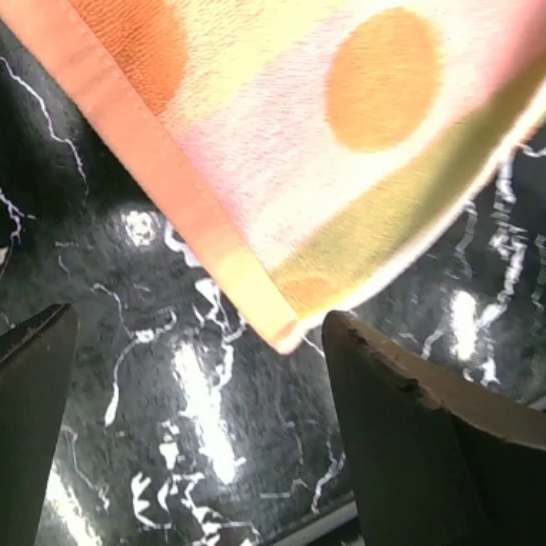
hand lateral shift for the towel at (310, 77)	33 millimetres to the right
